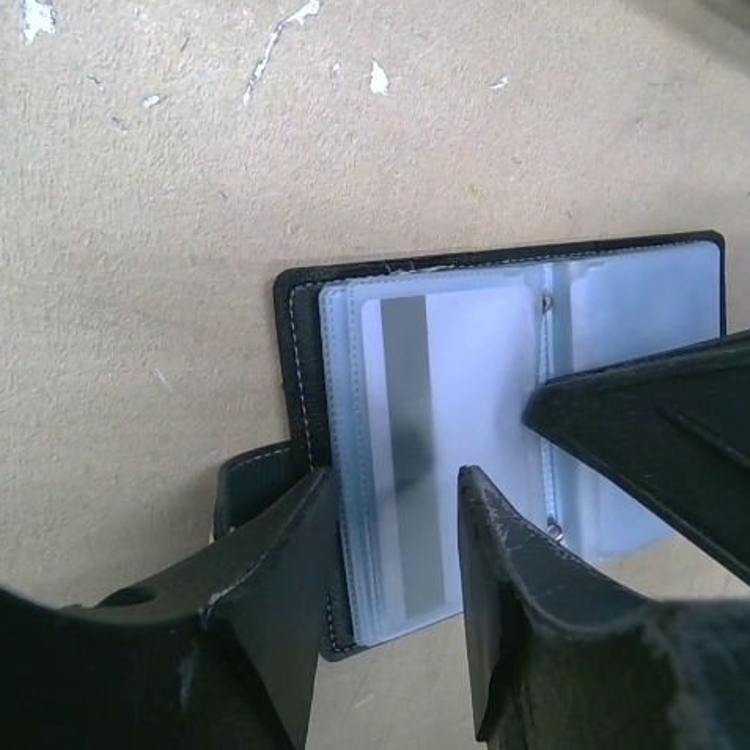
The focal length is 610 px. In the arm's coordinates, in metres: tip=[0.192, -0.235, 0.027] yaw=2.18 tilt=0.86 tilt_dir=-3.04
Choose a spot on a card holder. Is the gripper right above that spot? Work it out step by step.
Card holder: pixel (415, 357)
Going straight down, the gripper lands at: (377, 471)
Offset right in the picture ≈ 0.010 m
Offset up in the picture ≈ 0.028 m
Picture right, in the arm's axes = (cos(yaw), sin(yaw)) = (cos(2.18), sin(2.18)) = (-0.572, 0.820)
Picture up, in the arm's axes = (-sin(yaw), cos(yaw)) = (-0.820, -0.572)
Move = offset right × picture right + offset up × picture up = 0.010 × (-0.572, 0.820) + 0.028 × (-0.820, -0.572) = (-0.029, -0.008) m
Goal = tip + move = (0.192, -0.235) + (-0.029, -0.008) = (0.163, -0.243) m
Length of the move = √((-0.029)² + (-0.008)²) = 0.030 m
Lined up (within 0.02 m)? 0.030 ≥ 0.02, so no
